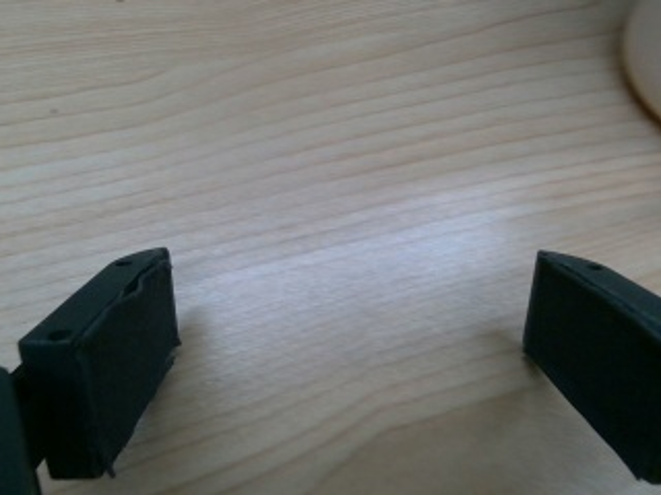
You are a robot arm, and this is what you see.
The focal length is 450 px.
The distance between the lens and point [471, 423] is 0.096m.
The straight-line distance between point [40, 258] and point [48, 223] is 0.010m.
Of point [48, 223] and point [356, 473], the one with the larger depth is point [48, 223].
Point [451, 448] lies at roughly 0.094m from the camera.
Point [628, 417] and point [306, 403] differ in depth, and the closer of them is point [628, 417].
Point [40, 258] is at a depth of 0.107m.
